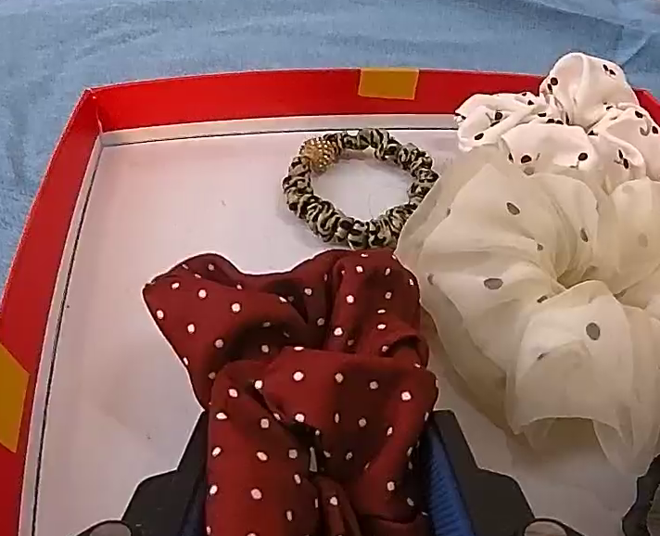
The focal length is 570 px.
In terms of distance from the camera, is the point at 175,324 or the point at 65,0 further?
the point at 65,0

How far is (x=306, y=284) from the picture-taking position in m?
0.13

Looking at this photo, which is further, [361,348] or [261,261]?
[261,261]

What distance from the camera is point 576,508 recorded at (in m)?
0.13

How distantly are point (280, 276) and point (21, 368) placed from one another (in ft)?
0.26

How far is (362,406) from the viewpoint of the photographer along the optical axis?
0.10m

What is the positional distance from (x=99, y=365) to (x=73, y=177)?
0.08 metres

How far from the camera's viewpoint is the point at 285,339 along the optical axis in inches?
4.61

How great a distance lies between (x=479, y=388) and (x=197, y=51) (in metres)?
0.25

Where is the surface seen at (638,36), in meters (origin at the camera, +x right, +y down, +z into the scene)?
(0.213, -0.161, 0.329)

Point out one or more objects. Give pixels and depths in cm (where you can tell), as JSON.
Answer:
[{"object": "red box lid tray", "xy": [232, 94], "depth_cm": 22.3}, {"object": "dark red dotted scrunchie", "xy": [306, 428], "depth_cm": 9.9}, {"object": "leopard hair tie", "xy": [357, 187]}, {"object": "cream dotted scrunchie", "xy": [575, 289], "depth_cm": 13.5}, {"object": "white dotted scrunchie", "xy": [575, 113], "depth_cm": 20.3}]

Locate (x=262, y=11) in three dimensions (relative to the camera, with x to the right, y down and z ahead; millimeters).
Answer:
(-43, -164, 337)

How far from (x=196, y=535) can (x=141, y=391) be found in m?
0.07

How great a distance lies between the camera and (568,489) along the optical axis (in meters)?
0.13

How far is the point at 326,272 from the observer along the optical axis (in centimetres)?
13.0

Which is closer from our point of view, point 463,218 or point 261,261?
point 463,218

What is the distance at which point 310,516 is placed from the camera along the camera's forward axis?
9.1 centimetres

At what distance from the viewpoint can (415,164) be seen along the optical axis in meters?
0.21
